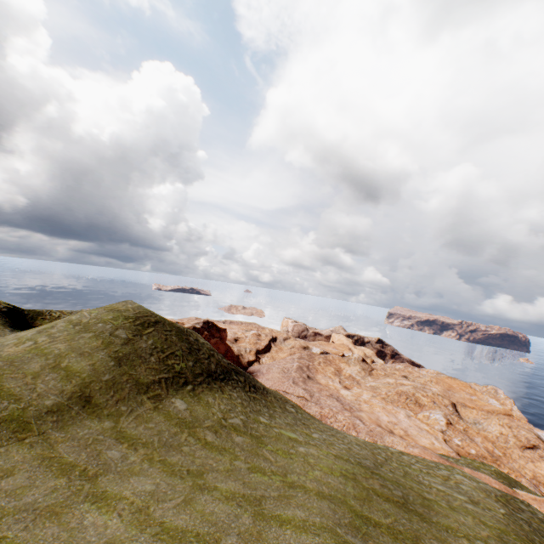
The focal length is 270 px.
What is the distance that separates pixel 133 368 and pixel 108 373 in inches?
62.4

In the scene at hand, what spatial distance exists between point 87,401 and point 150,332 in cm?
781

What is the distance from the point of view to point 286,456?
53.2 feet

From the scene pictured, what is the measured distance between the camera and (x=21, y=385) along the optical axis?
14.9m

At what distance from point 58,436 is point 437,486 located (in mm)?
22966

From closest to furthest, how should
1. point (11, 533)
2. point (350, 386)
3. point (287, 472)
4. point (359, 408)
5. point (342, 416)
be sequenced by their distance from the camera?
point (11, 533)
point (287, 472)
point (342, 416)
point (359, 408)
point (350, 386)

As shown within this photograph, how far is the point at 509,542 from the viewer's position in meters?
13.1

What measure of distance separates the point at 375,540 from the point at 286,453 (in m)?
7.18

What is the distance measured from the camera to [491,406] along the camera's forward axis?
44469 millimetres

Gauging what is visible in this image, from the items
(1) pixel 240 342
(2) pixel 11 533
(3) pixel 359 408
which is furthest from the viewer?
(1) pixel 240 342

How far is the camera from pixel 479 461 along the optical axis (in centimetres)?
2900

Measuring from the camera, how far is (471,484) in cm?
2055

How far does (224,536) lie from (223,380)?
15.4 m

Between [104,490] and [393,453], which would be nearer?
[104,490]

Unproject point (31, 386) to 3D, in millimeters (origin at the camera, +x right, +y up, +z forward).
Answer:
(-13303, -6311, 15016)

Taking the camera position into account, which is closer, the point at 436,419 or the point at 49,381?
the point at 49,381

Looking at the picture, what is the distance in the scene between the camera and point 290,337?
7475 cm

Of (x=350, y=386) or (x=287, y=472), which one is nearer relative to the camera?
(x=287, y=472)

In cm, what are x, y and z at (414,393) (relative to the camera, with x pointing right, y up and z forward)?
(2100, -1799, 4012)

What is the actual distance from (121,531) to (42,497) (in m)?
3.58

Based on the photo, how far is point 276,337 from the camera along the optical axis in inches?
2864

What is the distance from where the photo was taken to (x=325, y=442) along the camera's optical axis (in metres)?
20.9

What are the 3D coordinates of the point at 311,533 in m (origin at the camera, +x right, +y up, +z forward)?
(1.36, -9.00, 9.37)
